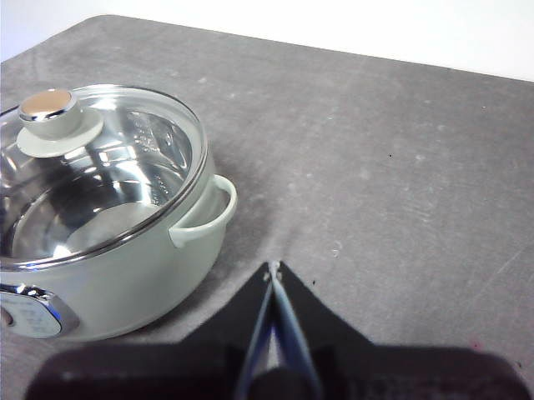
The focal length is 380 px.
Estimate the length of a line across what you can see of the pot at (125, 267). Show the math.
True span ≈ 25.2 cm
Opposite edges: (118, 85), (118, 335)
Span in pixels = 335 - 85 = 250 px
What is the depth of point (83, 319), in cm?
31.0
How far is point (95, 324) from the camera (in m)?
0.318
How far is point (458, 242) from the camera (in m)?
0.424
